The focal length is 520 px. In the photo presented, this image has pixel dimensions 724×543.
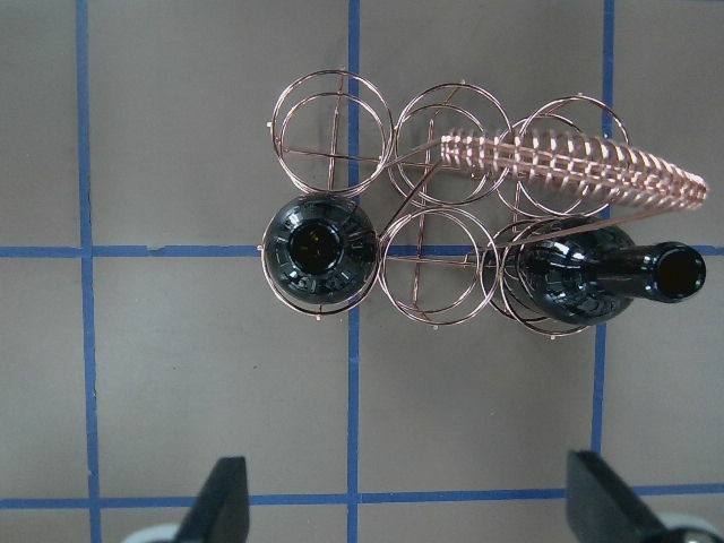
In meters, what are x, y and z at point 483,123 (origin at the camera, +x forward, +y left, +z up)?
(0.480, -0.106, 0.132)

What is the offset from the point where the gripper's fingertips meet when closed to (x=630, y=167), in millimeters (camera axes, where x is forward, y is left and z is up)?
(5, -72, 92)

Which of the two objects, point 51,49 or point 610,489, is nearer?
point 610,489

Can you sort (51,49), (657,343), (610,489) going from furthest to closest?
(657,343), (51,49), (610,489)

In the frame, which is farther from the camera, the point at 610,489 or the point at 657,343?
the point at 657,343

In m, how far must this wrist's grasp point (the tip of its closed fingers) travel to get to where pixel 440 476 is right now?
0.376

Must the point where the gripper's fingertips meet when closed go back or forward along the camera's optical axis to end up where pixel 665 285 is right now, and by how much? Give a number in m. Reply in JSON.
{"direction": "forward", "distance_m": 0.082}

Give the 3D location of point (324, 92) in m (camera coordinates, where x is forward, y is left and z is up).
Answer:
(0.471, 0.040, 0.158)

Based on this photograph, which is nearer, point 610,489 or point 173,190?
point 610,489

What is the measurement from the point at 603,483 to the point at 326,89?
419 millimetres

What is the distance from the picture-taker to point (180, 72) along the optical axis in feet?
1.528

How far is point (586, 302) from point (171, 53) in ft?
1.318

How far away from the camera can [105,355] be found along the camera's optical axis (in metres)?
0.481

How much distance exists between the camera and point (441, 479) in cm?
50.4

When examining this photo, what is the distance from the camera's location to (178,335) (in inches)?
19.01

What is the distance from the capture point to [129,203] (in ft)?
1.549

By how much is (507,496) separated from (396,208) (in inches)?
11.76

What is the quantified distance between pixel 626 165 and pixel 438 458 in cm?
40.1

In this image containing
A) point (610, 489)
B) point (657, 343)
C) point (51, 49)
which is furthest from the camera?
point (657, 343)

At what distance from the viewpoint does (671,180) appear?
6.74 inches

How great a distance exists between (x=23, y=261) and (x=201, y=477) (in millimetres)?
258

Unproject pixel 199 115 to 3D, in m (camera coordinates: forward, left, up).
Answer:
(0.469, 0.152, 0.137)

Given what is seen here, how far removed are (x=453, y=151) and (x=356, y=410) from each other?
0.367 metres

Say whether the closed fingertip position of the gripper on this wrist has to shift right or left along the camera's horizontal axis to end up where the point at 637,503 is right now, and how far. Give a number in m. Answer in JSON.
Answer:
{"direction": "right", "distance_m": 0.049}

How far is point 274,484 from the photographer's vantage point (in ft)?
1.631

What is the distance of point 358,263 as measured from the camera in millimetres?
311

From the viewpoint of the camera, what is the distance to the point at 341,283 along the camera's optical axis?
0.311m
